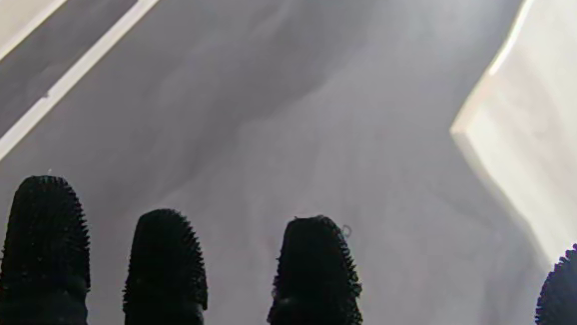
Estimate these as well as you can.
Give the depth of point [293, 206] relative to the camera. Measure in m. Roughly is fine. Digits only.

0.64

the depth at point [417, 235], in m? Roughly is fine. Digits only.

0.78

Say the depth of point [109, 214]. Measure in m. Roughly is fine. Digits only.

0.49

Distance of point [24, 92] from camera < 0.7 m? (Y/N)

Y

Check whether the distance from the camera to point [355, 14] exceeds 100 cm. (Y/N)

N

